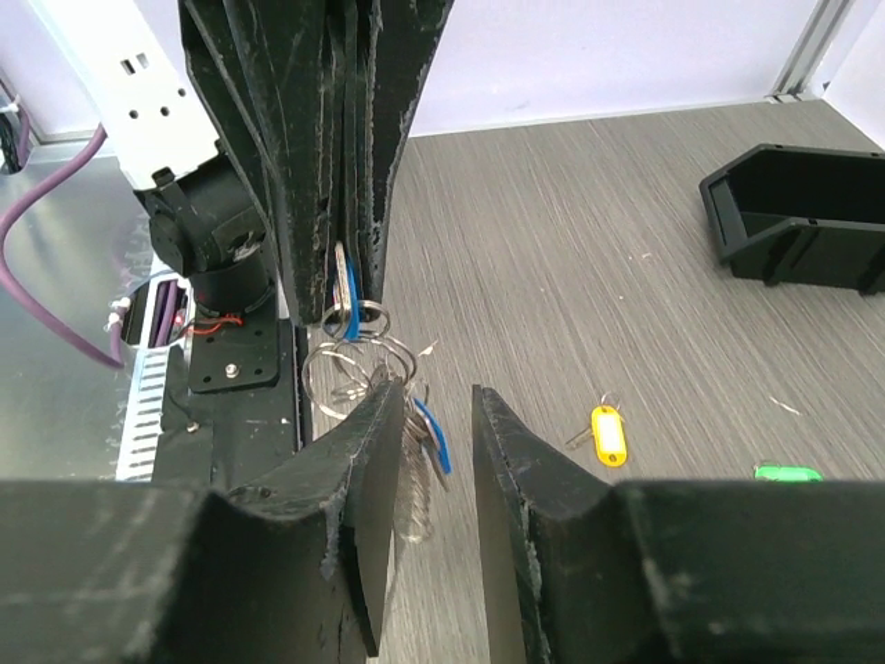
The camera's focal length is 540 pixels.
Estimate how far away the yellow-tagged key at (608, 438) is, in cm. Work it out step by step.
Real span ~ 4.7 cm
Opposite edges: (604, 406), (613, 466)
Span in pixels = sqrt((613 - 604)**2 + (466 - 406)**2) = 61 px
Depth = focal length * real span / span in pixels = 540 * 4.7 / 61 = 41.6 cm
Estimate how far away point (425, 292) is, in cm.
49.9
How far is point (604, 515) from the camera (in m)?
0.039
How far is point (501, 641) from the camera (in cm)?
8.1
